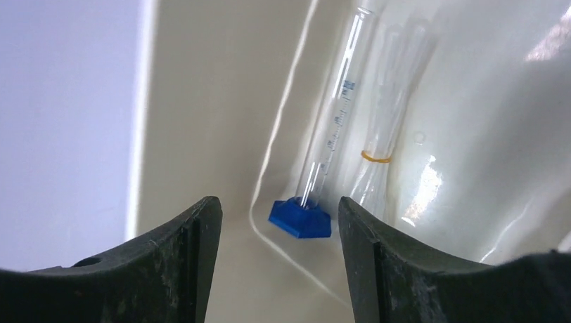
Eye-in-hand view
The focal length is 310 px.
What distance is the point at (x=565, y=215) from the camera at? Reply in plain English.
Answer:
The point at (x=565, y=215) lies at roughly 17.2 cm from the camera.
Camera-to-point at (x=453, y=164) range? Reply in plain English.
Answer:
The camera sees the point at (x=453, y=164) at a depth of 20.0 cm.
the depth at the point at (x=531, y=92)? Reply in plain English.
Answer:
Judging by eye, the point at (x=531, y=92) is 16.8 cm from the camera.
